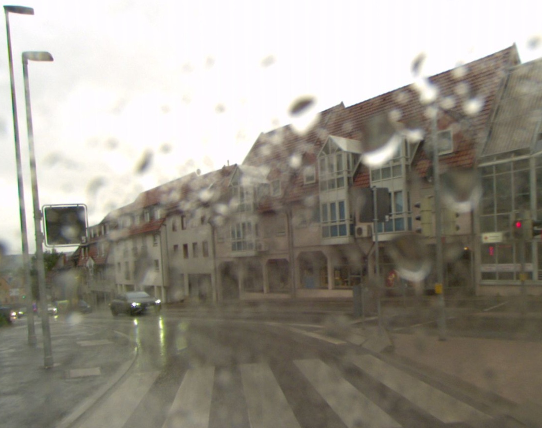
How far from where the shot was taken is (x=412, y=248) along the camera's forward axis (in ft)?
78.5

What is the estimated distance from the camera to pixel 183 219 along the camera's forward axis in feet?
145

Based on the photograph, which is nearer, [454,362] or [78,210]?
[454,362]

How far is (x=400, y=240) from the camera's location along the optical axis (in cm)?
2377

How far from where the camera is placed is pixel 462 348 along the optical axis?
8576 millimetres

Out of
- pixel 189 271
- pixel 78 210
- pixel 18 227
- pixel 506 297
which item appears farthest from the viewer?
pixel 189 271

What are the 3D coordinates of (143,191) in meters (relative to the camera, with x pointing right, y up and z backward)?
(-16.96, 2.70, -62.81)

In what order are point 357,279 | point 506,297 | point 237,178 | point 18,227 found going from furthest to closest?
point 237,178, point 357,279, point 506,297, point 18,227

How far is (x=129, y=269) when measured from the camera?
56.5 meters

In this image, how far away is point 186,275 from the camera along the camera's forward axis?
43.4 metres

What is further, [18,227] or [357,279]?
[357,279]

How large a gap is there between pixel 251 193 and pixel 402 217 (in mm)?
13469

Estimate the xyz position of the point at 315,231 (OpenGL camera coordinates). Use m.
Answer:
(3.05, -1.22, -29.59)

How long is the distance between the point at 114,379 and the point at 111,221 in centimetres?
5846

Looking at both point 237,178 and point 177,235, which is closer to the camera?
point 237,178

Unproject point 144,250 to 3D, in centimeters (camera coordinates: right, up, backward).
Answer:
(-1427, -430, -5201)

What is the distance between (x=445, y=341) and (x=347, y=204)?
702 inches

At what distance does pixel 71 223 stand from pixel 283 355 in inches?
197

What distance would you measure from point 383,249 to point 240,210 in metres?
12.0

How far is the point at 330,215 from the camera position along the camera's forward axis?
2781 cm

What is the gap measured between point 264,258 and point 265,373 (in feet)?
87.0

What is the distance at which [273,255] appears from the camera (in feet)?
109

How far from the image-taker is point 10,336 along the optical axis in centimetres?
1951
